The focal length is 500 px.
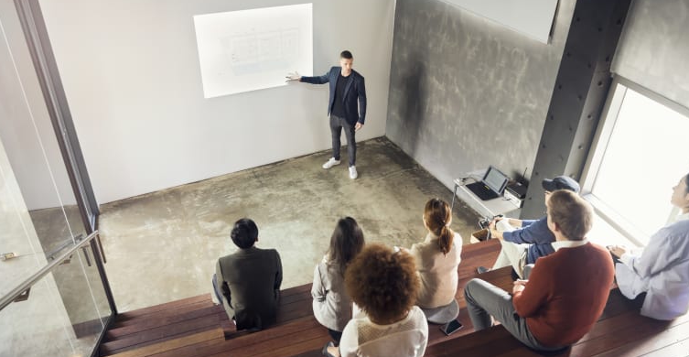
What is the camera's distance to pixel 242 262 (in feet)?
10.6

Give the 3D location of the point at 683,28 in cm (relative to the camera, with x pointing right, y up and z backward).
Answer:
(234, 103, -345)

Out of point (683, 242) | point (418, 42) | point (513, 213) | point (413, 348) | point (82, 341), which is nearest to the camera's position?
point (413, 348)

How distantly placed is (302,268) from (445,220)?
270 centimetres

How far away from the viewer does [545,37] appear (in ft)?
14.7

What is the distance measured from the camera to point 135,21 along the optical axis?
17.2 ft

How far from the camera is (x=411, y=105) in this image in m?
6.81

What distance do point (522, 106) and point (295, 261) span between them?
2809 mm

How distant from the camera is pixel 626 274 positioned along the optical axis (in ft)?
10.2

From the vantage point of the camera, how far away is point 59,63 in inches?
200

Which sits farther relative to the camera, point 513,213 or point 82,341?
point 513,213

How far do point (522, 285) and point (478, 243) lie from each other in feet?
4.89

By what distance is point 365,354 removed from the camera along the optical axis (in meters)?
2.13

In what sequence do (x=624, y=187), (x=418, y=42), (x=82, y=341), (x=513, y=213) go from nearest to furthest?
(x=82, y=341) < (x=624, y=187) < (x=513, y=213) < (x=418, y=42)

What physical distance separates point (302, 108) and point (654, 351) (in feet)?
15.8

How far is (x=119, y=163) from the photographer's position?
19.2 feet

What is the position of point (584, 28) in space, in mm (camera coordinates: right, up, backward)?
(1958, 1222, -4089)

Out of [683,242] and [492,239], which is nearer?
[683,242]

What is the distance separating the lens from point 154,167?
19.9 feet

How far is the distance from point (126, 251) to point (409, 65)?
4.11m

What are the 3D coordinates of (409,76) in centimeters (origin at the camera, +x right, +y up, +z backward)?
(87, 136, -669)

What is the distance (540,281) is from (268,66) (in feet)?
14.9

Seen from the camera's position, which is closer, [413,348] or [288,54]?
[413,348]
